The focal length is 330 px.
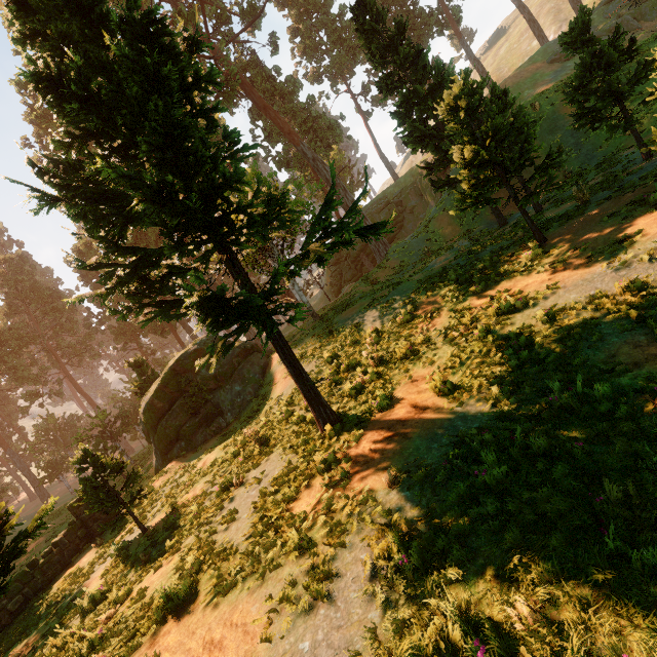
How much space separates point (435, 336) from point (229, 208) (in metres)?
7.79

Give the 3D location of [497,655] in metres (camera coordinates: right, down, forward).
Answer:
(1.57, 3.03, 3.05)

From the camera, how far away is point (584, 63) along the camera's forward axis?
12.4 m

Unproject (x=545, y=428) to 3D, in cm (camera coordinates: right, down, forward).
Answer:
(367, 169, 555)

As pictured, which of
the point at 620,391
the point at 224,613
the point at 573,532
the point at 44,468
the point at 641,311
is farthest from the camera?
the point at 44,468

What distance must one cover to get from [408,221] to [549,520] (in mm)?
40451

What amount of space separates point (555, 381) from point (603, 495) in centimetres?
322

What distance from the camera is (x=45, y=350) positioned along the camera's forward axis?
41156 millimetres

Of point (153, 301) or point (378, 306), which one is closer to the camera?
point (153, 301)

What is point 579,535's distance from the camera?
3.77 m

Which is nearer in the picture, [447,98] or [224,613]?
[224,613]

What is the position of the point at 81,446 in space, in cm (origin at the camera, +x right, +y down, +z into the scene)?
(-805, 383, 1071)

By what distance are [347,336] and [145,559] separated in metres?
10.9

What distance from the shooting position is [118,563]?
32.8ft

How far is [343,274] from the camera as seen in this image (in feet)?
150

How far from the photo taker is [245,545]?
6.52 m

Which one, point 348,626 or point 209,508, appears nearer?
point 348,626

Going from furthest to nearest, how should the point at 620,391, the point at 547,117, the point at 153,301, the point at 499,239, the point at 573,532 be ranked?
the point at 547,117, the point at 499,239, the point at 153,301, the point at 620,391, the point at 573,532

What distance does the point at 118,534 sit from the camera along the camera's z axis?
1307 cm

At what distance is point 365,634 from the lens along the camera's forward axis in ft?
12.1

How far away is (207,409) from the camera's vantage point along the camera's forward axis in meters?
18.4

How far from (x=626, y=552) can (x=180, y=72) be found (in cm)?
1046

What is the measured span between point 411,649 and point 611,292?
8.51m
